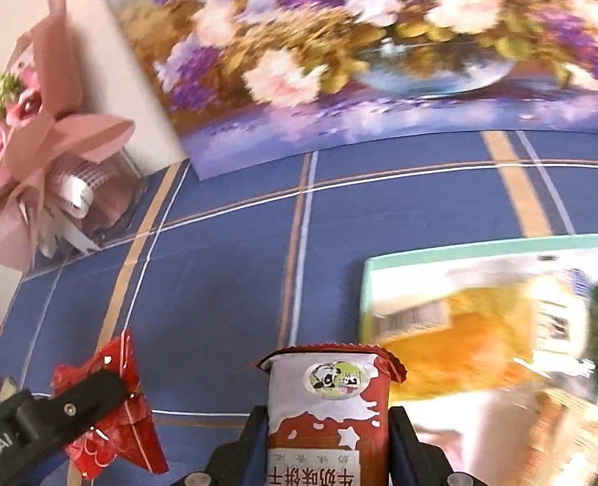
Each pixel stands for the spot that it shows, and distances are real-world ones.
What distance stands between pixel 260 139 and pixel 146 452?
35.4cm

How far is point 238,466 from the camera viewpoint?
0.073 meters

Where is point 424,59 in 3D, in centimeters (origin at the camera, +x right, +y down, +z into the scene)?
(12.0, -19.5, 30.8)

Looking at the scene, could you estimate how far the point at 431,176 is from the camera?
0.317 metres

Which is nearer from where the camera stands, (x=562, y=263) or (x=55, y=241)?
(x=562, y=263)

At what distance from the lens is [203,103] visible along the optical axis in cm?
38.2

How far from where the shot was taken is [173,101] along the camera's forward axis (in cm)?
38.4

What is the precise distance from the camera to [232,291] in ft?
1.013

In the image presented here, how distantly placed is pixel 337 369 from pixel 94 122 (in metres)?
0.374

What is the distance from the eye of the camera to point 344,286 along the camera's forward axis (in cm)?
27.0

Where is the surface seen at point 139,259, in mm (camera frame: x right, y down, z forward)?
(-197, 12, 402)

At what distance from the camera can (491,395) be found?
168 mm

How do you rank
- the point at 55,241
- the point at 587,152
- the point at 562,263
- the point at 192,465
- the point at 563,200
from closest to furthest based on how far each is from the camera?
the point at 562,263 < the point at 192,465 < the point at 563,200 < the point at 587,152 < the point at 55,241

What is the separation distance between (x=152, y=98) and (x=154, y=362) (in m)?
0.368

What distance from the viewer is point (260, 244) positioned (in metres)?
0.334

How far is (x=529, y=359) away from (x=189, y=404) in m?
0.246

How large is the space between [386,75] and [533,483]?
36.3 cm

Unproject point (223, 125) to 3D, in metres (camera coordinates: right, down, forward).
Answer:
(-0.089, -0.144, 0.399)

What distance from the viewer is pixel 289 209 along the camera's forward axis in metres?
0.352

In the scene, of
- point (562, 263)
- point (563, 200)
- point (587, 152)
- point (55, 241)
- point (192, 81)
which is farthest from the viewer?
point (55, 241)

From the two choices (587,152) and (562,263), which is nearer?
(562,263)

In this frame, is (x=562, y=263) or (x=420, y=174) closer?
(x=562, y=263)

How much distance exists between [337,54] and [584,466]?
387mm
